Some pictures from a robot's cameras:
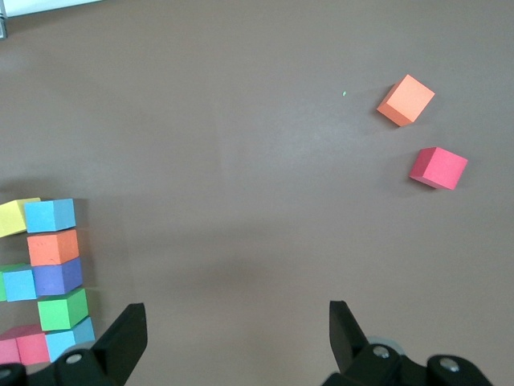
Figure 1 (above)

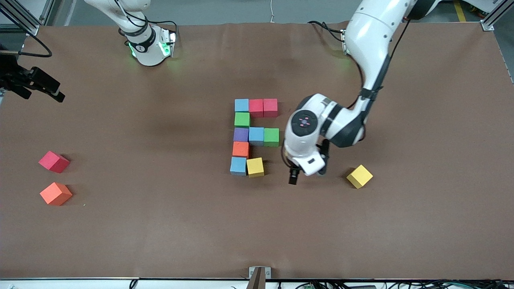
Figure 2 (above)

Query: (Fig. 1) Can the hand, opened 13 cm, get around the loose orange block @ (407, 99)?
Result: yep
